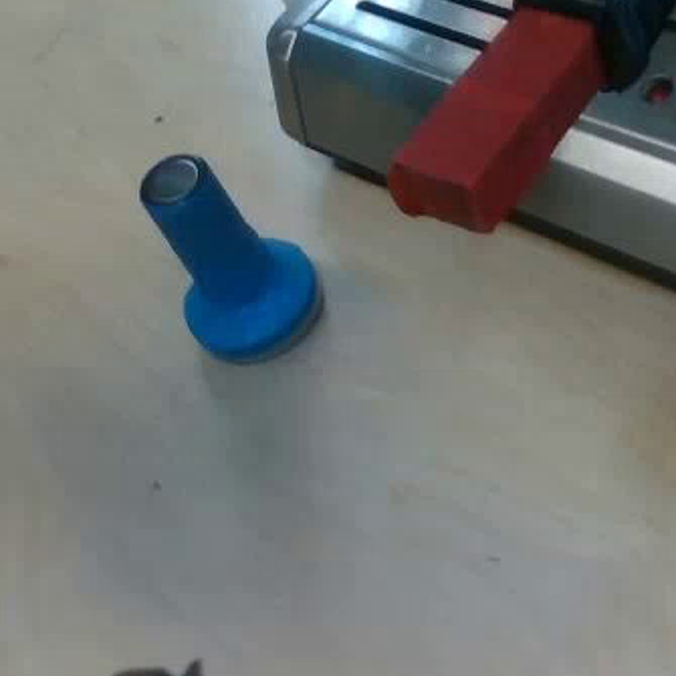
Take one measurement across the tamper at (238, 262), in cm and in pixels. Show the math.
Real size ≈ 7.4 cm
Endpoints: (199, 158), (274, 356)
Apparent size = sqrt((274 - 199)^2 + (356 - 158)^2) = 212 px
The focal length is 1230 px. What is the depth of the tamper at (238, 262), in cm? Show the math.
Depth = focal length * real size / apparent size = 1230 * 7.4 / 212 = 42.9 cm
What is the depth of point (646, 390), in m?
0.395
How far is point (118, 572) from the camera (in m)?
0.413
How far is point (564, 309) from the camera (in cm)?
42.1
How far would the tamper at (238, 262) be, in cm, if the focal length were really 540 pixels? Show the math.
Depth = focal length * real size / apparent size = 540 * 7.4 / 212 = 18.8 cm
